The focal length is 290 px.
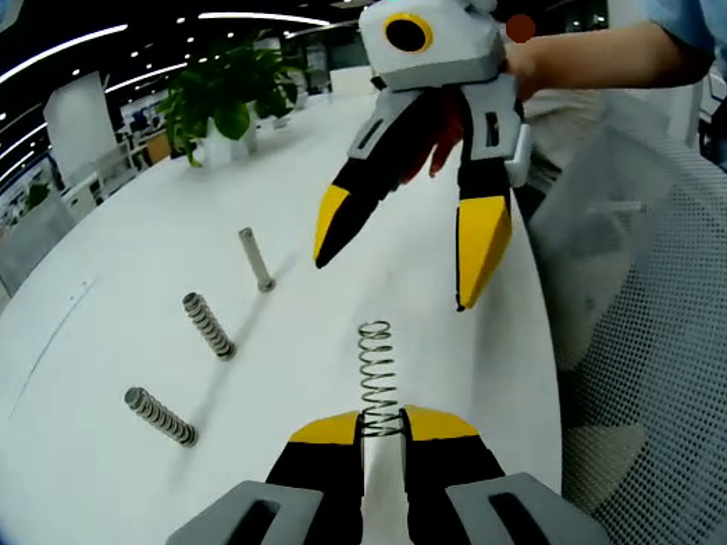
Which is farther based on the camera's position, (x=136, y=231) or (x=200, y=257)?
(x=136, y=231)

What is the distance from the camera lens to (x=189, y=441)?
0.15 metres

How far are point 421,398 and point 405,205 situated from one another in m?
0.24

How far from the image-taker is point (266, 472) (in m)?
0.14

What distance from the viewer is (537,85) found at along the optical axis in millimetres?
180

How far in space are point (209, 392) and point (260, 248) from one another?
172 mm

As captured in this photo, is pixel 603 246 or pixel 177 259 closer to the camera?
pixel 603 246

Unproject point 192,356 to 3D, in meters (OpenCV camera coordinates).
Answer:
(-0.139, 0.067, 0.204)

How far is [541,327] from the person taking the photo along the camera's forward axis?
185 millimetres

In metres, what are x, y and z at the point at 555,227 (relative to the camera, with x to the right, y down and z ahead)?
(0.186, -0.045, 0.242)

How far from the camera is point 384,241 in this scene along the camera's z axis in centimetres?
28.8

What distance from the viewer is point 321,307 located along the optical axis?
23.1cm

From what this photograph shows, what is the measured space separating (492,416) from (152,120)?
251.31 inches

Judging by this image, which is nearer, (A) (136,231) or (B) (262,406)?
(B) (262,406)

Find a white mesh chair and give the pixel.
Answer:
(698,356)

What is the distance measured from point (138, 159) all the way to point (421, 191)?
3746mm

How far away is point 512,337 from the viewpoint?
18.4 cm

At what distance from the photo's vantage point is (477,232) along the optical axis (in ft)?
0.40
